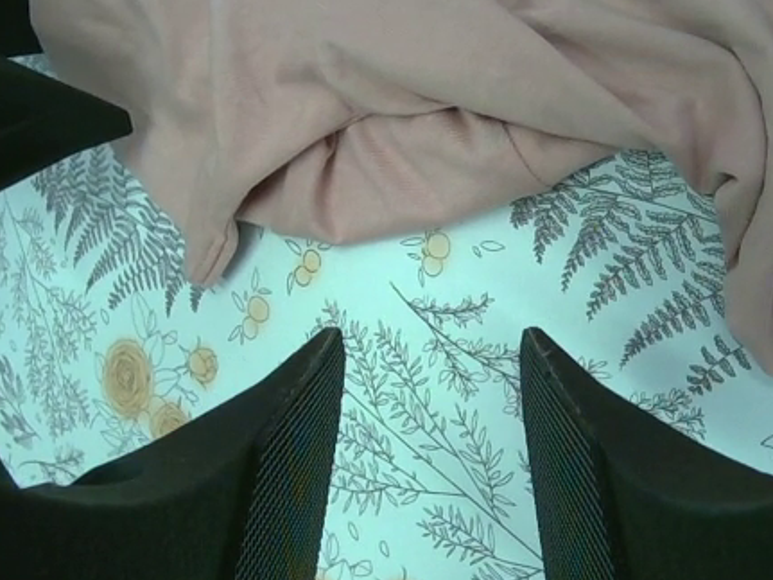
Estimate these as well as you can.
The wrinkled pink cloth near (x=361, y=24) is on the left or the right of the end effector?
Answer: left
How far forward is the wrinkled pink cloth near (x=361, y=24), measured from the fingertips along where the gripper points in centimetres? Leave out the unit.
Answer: 12.8
